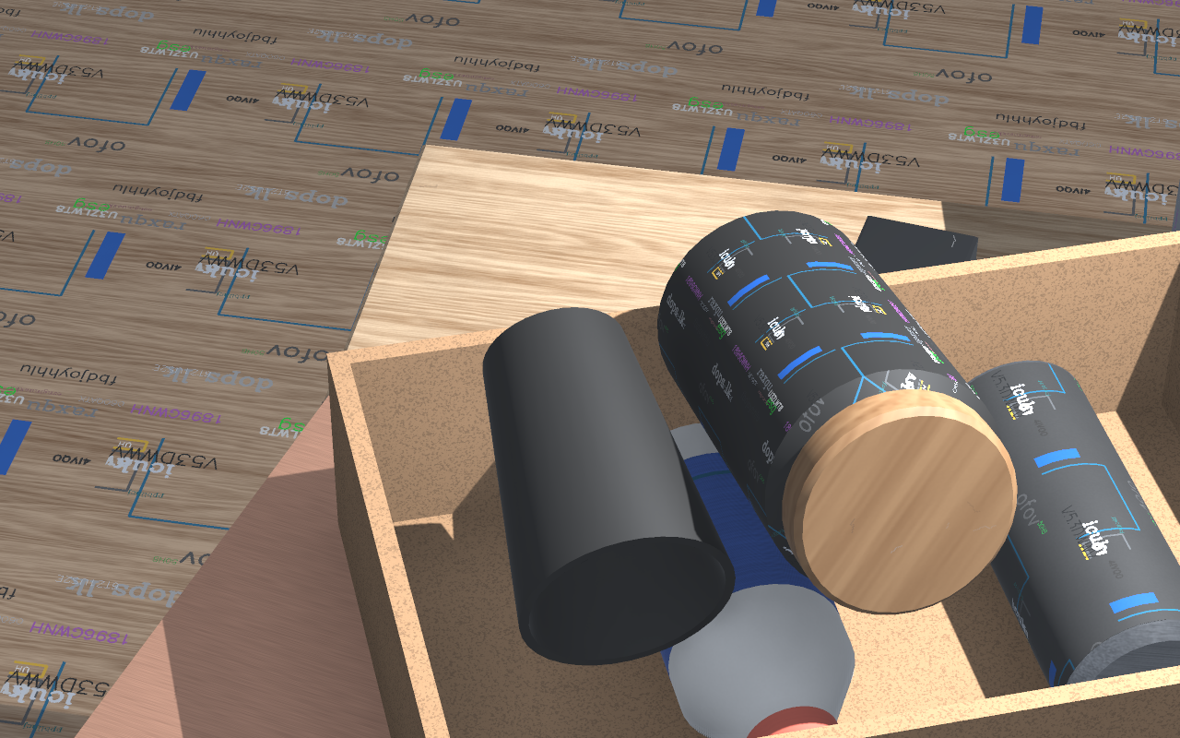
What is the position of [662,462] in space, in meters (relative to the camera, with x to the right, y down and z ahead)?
(0.021, 0.028, 0.883)

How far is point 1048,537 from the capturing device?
935 mm

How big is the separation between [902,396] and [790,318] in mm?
59

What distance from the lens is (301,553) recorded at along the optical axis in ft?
3.287

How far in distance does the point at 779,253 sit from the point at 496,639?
15.9 centimetres

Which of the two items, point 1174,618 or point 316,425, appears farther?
point 316,425

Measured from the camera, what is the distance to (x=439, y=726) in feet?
2.754

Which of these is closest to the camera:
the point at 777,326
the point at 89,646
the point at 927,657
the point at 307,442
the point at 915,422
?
the point at 915,422

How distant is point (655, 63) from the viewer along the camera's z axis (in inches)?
95.04

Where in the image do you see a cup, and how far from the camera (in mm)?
(595,496), 867 mm

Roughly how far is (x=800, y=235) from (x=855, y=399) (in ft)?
0.337

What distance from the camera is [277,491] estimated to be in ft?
3.365

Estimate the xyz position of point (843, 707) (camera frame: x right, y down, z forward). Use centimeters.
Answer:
(8.0, 10.7, 94.5)

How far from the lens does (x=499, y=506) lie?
3.332 feet

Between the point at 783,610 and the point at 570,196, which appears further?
the point at 570,196

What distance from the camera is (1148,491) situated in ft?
3.355

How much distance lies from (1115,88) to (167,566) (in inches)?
35.04

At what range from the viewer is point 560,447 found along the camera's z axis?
882mm
